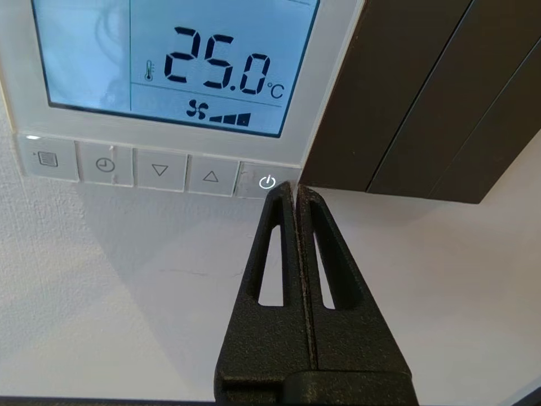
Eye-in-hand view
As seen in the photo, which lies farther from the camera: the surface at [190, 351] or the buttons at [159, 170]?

The surface at [190, 351] is further.

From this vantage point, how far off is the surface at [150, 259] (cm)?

It's 15.7 centimeters away.

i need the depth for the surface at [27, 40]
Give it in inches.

3.2 inches, roughly.

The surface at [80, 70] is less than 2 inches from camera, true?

No.

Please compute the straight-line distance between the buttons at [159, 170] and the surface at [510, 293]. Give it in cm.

Approximately 21.1 centimeters.

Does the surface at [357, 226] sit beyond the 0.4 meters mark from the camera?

No.

